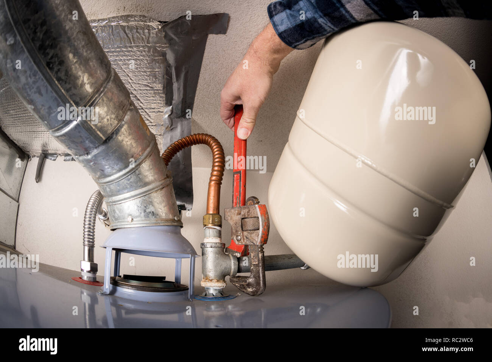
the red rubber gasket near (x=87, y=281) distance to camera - 641 mm
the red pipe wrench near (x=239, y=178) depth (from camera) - 673 mm
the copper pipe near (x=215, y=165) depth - 689 mm
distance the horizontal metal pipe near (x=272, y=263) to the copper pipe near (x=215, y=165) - 194 mm
